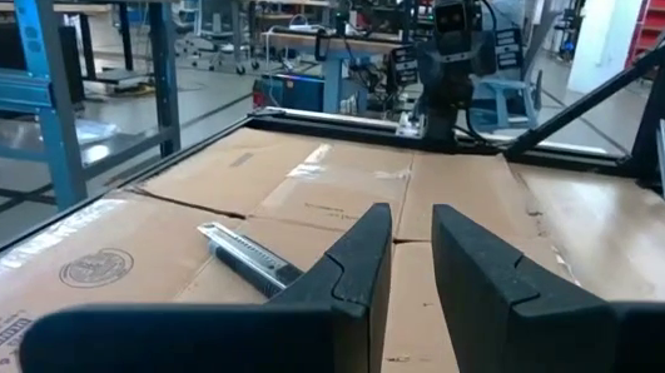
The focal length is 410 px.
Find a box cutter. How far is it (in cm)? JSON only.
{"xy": [256, 264], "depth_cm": 36.4}
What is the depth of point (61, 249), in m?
0.380
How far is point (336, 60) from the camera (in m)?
2.535
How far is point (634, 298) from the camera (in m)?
0.402
